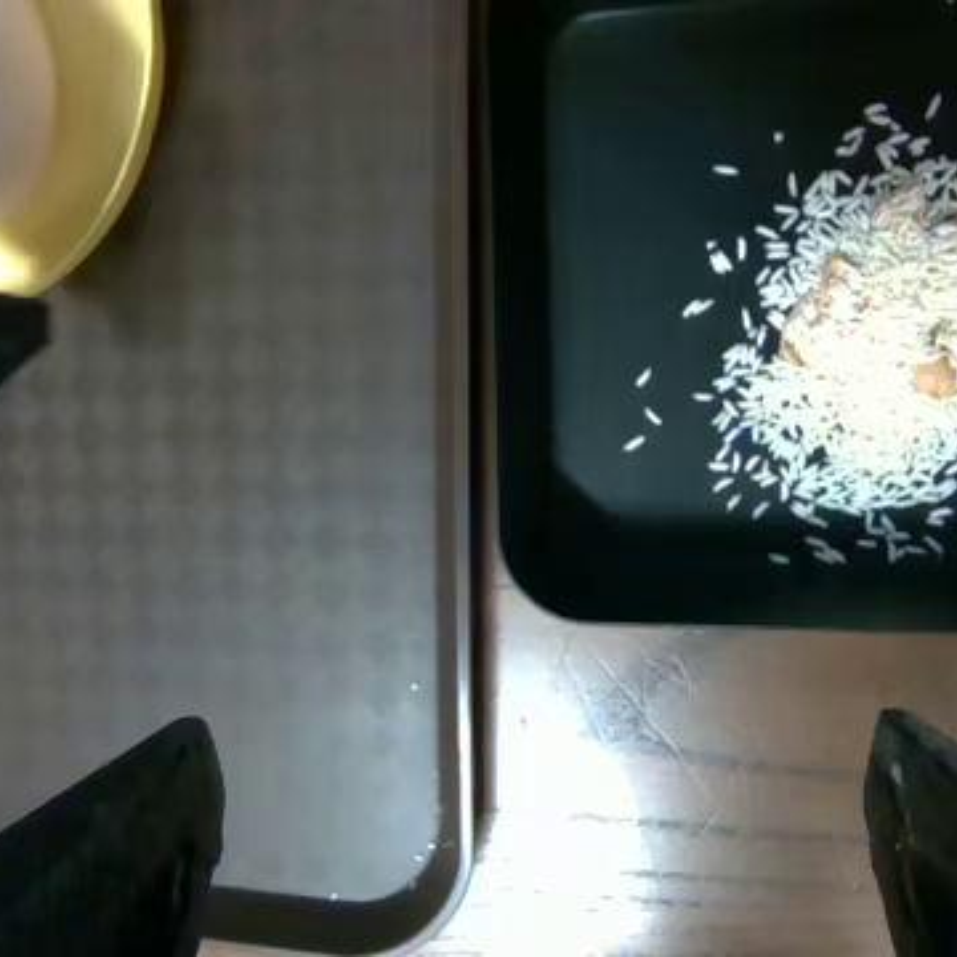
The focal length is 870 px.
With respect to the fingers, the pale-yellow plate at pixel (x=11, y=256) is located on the left.
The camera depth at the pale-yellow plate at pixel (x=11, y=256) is 292 millimetres.
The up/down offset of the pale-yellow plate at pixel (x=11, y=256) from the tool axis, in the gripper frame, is 18 millimetres up.
